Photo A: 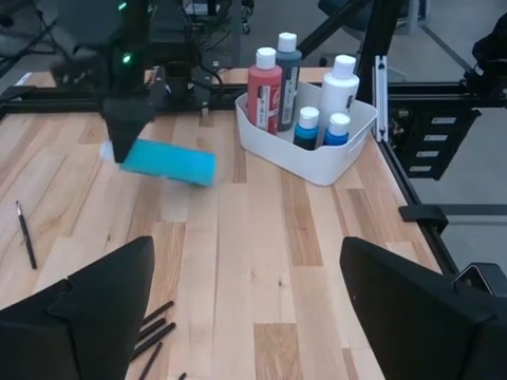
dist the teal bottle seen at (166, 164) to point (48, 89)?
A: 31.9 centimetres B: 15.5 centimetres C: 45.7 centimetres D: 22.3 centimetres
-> C
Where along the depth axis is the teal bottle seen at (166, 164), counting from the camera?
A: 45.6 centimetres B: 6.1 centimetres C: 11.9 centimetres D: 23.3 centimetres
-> A
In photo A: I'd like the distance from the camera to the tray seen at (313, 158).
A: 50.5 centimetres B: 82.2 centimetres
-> A
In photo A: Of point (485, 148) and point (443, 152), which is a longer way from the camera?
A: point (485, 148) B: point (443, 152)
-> A
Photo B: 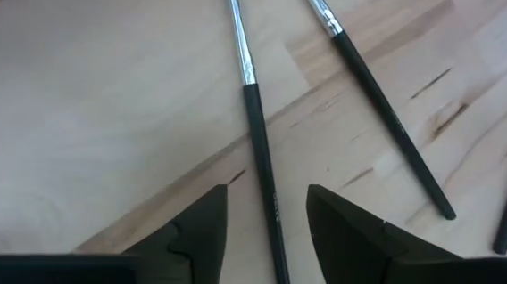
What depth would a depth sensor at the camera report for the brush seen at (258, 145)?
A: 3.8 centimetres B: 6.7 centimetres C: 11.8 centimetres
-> C
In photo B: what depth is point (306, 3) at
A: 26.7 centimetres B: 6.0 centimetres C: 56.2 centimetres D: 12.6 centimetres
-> D
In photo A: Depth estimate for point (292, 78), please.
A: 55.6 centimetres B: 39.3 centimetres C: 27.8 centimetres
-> A
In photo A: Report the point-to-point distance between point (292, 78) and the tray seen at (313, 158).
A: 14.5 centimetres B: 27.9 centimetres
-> A
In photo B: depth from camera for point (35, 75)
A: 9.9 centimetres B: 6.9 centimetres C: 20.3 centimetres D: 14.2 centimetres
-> A
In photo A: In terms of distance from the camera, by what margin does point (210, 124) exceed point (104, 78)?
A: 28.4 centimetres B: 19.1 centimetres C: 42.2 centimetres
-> A
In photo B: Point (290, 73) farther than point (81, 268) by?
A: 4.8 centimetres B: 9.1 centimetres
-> B
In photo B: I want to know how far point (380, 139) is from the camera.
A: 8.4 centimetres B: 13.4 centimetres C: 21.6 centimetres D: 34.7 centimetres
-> B
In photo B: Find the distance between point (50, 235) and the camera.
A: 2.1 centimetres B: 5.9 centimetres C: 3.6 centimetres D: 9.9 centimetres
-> D
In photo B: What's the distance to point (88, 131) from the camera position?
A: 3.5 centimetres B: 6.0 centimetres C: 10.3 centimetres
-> C
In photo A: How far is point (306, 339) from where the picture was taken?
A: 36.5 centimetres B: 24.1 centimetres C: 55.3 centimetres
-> A
